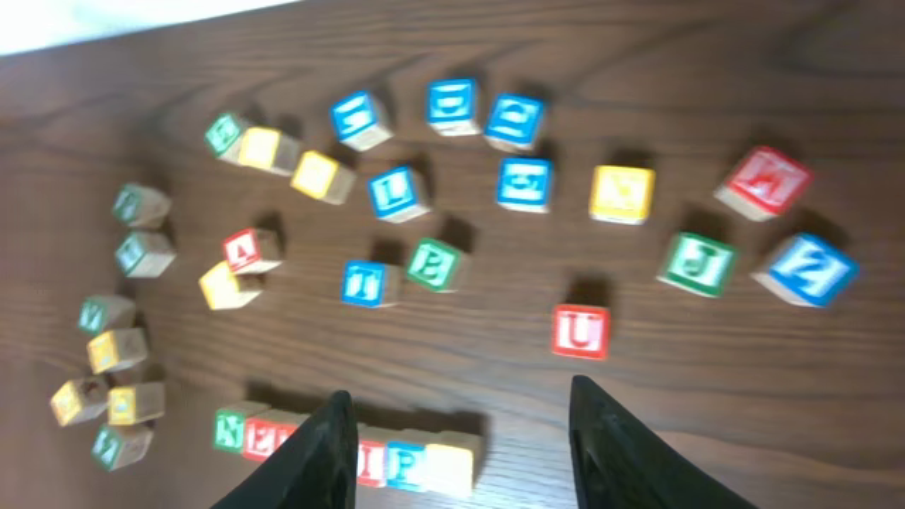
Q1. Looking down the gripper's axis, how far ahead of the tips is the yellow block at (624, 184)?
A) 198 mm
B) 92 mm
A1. A)

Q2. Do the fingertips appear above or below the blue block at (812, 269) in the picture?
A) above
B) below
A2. B)

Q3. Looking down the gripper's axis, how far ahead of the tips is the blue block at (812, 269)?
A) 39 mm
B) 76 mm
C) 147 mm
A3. C)

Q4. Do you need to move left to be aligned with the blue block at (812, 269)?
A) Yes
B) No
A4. B)

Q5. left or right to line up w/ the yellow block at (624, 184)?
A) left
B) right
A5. B)

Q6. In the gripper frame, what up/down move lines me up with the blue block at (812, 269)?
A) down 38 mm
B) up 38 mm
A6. A)

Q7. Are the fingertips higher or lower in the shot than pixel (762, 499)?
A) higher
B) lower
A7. A)

